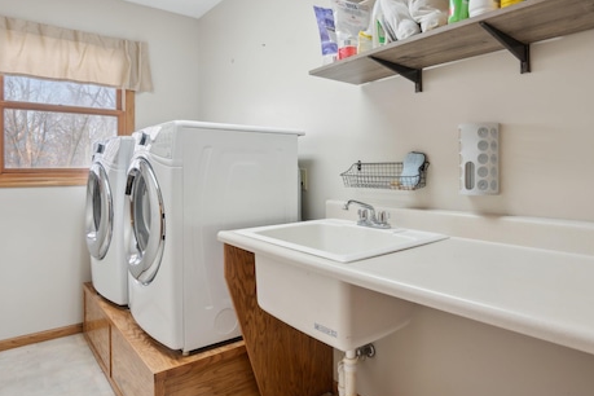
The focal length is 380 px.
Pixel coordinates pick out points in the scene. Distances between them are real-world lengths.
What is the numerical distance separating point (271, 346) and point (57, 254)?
1936 millimetres

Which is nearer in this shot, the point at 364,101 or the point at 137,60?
the point at 364,101

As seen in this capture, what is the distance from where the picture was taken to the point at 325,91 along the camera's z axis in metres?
2.12

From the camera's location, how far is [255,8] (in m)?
2.64

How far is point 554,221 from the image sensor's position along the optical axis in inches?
48.4

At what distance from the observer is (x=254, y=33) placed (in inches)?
105

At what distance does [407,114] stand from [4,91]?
2748 mm

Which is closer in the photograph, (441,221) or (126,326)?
(441,221)

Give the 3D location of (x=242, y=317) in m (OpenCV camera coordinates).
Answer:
(-0.25, 0.54, 1.78)

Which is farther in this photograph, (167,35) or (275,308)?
(167,35)

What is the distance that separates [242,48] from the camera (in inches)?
111

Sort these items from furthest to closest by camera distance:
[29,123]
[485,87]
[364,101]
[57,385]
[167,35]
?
[167,35]
[29,123]
[57,385]
[364,101]
[485,87]

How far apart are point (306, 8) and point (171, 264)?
5.35 ft

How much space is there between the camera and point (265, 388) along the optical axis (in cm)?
187

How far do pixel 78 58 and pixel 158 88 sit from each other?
0.64 meters

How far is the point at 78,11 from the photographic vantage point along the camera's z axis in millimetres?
2827

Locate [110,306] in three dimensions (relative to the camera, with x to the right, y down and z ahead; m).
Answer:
(-1.15, 0.66, 2.41)

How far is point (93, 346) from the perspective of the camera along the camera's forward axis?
2.65m

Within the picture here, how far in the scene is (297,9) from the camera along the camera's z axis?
2.28 m

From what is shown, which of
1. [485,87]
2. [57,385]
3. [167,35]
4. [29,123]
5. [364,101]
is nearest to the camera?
[485,87]

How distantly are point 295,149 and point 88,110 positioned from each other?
74.7 inches

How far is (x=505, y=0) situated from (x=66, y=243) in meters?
3.09

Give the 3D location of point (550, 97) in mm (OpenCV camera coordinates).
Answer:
(850, -338, 1258)
